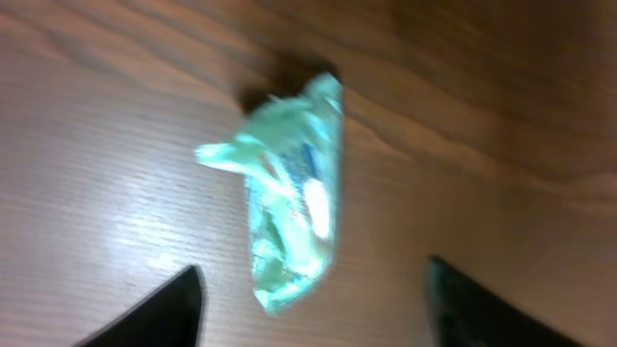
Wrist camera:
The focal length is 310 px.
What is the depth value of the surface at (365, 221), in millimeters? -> It's roughly 217 mm from the lens.
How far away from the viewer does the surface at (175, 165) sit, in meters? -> About 0.179 m.
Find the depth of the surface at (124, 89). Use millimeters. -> Estimated at 161 mm.
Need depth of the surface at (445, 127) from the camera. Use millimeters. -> The surface at (445, 127) sits about 204 mm away.
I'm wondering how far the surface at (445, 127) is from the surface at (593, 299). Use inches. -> About 10.0 in apart.
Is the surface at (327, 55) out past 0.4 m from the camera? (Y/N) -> N
